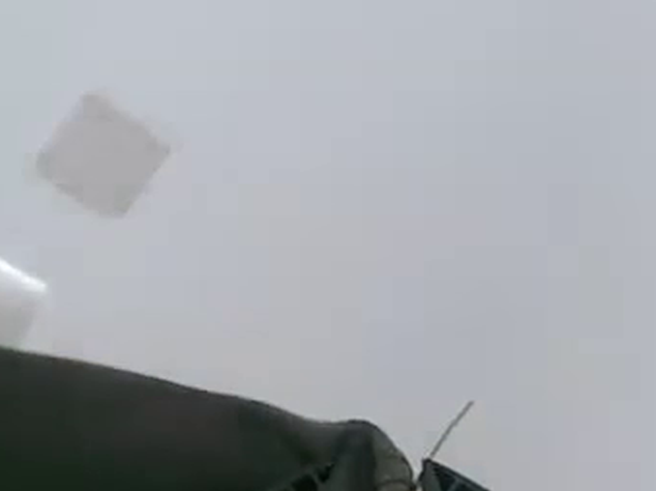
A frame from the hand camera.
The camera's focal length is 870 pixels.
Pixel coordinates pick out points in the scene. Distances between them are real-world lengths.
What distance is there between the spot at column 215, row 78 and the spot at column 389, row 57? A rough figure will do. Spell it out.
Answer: Four inches.
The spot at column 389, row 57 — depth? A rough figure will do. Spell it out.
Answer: Twenty-three inches.
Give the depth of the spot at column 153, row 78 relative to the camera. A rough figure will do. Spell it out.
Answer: Twenty-three inches.
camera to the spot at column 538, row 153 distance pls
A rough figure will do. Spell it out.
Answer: Twenty-four inches.
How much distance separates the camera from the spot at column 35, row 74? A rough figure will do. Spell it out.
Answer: Twenty-two inches.
